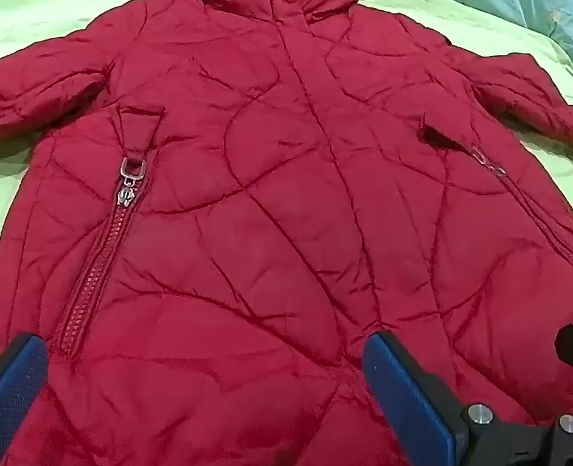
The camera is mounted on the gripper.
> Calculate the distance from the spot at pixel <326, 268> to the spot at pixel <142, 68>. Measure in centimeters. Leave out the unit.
24.6
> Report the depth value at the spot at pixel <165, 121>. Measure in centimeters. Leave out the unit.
27.0
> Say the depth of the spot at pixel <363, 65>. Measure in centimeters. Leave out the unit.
39.0
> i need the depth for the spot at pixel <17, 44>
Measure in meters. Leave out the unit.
0.350
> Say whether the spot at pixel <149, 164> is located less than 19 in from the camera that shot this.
yep
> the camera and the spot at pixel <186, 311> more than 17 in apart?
nope
